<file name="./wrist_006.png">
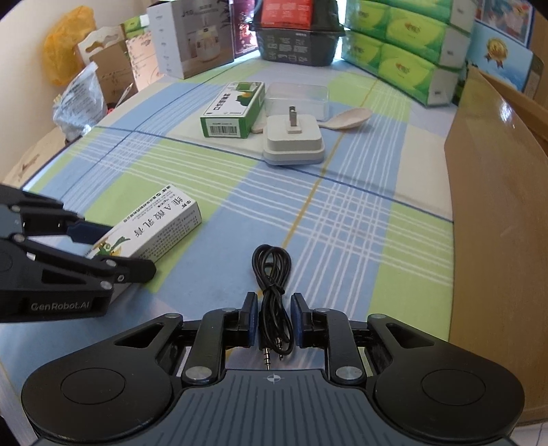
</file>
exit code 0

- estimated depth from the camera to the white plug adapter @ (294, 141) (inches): 10.0
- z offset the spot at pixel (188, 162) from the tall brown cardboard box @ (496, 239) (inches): 6.2
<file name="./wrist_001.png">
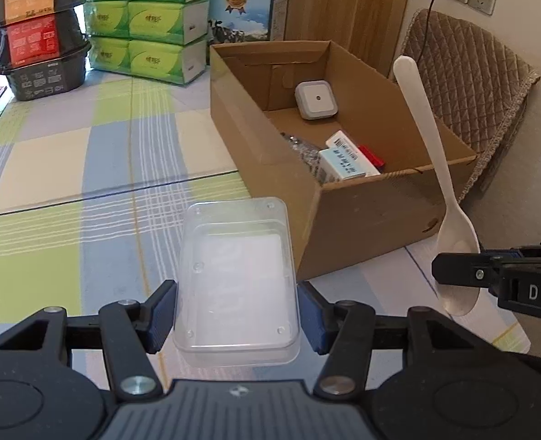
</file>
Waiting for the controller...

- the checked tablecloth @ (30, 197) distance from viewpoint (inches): 15.6
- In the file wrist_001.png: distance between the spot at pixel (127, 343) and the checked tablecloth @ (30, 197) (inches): 17.7
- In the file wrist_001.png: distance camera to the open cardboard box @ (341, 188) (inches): 10.3
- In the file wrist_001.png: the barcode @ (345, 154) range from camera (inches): 11.7
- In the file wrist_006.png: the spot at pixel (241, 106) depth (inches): 11.8
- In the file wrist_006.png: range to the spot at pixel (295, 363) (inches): 5.9
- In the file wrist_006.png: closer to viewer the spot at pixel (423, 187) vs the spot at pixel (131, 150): spot at pixel (423, 187)
